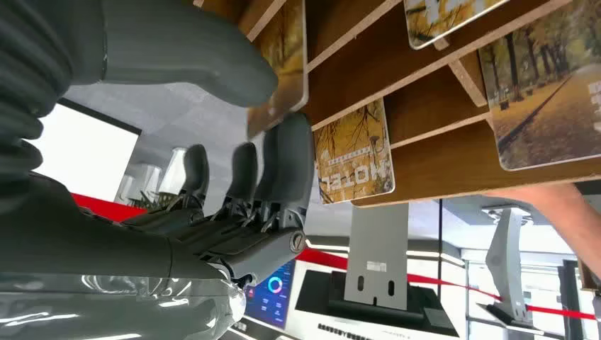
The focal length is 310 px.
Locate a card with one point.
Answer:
(285,65)

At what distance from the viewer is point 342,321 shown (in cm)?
61.5
